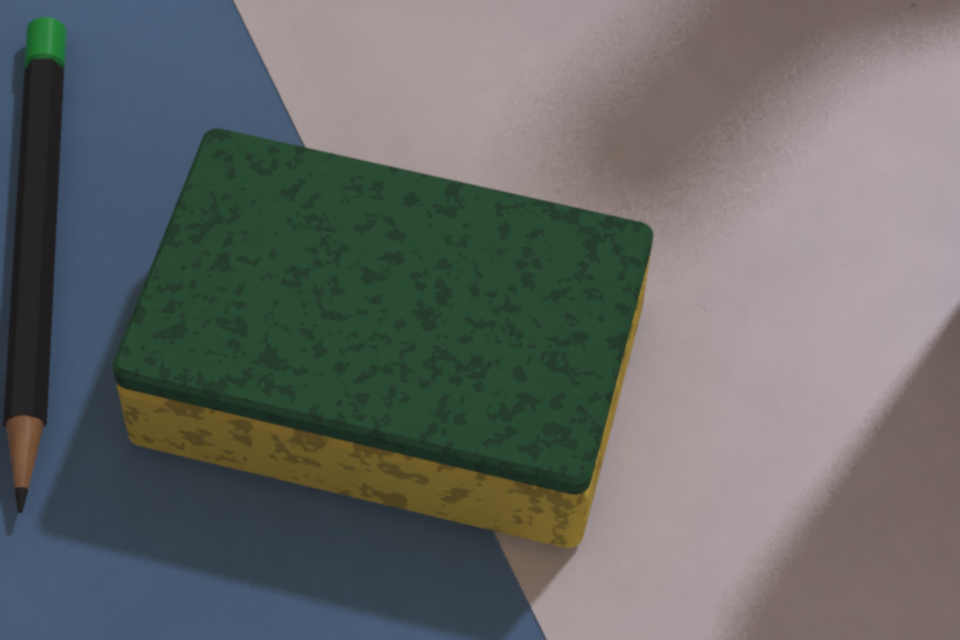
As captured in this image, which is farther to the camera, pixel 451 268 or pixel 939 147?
pixel 939 147

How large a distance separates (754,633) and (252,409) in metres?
0.100

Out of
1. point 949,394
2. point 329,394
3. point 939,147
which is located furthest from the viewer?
point 939,147

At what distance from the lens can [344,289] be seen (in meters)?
0.415

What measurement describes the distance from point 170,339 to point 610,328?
8.0 centimetres

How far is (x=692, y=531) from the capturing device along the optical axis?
1.386 ft

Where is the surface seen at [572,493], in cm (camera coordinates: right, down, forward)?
(1.6, 3.1, 39.9)

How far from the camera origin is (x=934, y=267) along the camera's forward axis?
0.455 m

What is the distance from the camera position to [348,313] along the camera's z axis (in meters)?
0.413

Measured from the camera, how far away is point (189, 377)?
0.405m

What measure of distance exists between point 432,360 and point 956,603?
0.106 metres

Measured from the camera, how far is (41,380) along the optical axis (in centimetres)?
43.0

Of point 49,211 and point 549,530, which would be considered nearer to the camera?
point 549,530

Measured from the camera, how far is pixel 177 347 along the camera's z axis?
40.8 centimetres

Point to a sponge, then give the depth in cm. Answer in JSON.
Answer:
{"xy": [386, 336], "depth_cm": 41.0}

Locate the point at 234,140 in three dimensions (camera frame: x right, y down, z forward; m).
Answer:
(-0.047, -0.034, 0.433)

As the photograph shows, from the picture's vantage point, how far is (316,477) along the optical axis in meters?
0.420

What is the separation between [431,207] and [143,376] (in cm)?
6.3
